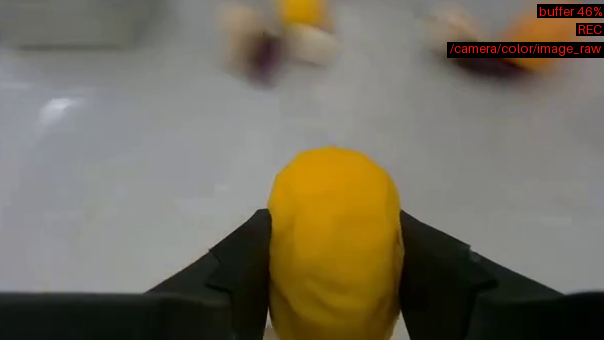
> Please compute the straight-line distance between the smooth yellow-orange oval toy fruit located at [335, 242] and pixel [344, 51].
About 301 mm.
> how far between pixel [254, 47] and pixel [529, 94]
About 258 mm.
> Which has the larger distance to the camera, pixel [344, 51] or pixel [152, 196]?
Pixel [344, 51].
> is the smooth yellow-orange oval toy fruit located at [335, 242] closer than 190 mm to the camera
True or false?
True.
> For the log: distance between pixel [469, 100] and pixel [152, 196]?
About 284 mm.
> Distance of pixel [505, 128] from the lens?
About 273 mm.
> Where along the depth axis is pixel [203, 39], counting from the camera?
About 381 mm.
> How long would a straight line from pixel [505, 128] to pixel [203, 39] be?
About 325 mm.
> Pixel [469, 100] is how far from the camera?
About 293 mm.
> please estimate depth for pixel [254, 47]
About 326 mm.
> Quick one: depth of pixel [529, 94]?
About 292 mm.
